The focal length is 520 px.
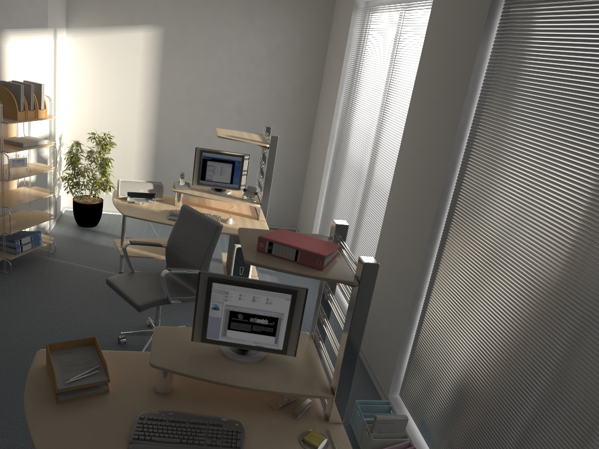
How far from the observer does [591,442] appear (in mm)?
2100

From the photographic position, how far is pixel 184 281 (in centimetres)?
403

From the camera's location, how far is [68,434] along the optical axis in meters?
2.12

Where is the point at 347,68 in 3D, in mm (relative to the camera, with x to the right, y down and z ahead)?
(533, -1727, 5726)

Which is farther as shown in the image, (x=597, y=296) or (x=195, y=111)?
(x=195, y=111)

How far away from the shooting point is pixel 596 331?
2120 mm

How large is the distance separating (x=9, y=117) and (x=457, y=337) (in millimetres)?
4042

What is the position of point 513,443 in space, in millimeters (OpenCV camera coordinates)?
(1052, 1078, 2554)

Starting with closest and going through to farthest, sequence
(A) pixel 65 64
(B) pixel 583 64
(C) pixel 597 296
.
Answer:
(C) pixel 597 296 < (B) pixel 583 64 < (A) pixel 65 64

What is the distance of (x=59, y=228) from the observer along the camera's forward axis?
587 centimetres

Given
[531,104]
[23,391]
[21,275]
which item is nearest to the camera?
[531,104]

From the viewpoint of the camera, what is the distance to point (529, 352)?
8.20 feet

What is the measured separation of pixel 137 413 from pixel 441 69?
276cm

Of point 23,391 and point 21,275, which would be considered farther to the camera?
point 21,275

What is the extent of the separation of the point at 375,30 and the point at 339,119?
40.3 inches

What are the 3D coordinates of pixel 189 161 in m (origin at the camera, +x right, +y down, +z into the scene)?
(-1.39, -0.79, 6.56)

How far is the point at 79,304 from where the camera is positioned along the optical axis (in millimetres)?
4445

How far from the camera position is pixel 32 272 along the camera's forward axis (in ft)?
15.9

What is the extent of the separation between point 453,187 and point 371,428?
1608 mm

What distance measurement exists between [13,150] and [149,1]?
2.44m

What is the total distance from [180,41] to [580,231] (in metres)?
5.09

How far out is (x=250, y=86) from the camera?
6.38 meters

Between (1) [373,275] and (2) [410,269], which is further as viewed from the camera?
(2) [410,269]
